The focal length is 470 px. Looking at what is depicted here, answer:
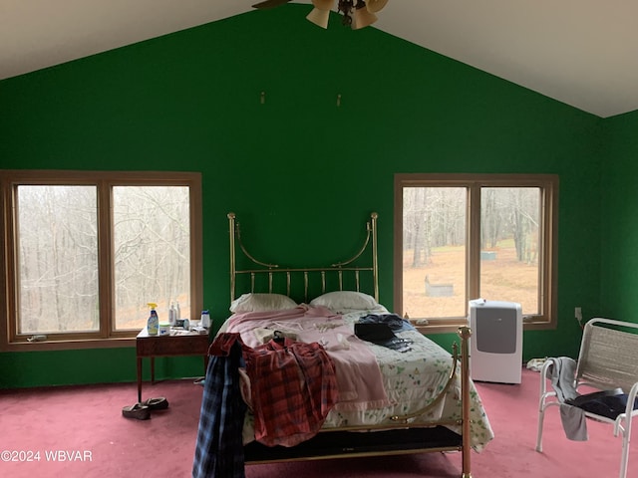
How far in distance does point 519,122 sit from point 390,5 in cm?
181

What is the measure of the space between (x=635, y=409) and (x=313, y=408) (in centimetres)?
183

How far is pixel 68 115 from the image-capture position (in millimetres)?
4191

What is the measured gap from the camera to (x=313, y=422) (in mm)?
2502

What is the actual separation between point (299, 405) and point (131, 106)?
319 cm

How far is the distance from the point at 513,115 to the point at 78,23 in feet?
13.2

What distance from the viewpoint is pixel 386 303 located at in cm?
467

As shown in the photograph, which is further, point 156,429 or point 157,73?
point 157,73

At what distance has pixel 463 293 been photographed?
484cm

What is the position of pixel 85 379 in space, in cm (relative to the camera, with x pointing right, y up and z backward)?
(-214, -129, -429)

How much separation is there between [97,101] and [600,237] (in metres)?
5.15

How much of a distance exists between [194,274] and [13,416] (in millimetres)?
1762

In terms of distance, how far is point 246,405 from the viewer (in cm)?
248

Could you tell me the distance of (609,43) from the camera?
3520 millimetres

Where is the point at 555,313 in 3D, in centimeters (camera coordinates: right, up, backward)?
(246, -77, -488)

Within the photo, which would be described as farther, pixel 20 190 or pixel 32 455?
pixel 20 190

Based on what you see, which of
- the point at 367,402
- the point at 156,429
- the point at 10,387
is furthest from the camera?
the point at 10,387

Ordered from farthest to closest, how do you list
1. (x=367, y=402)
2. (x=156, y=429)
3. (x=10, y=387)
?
(x=10, y=387), (x=156, y=429), (x=367, y=402)

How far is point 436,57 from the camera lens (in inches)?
184

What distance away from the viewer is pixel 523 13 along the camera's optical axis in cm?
349

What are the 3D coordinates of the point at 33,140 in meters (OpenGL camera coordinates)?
(-2.53, 0.87, -4.16)

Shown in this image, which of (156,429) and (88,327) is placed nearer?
(156,429)

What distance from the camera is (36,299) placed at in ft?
14.0
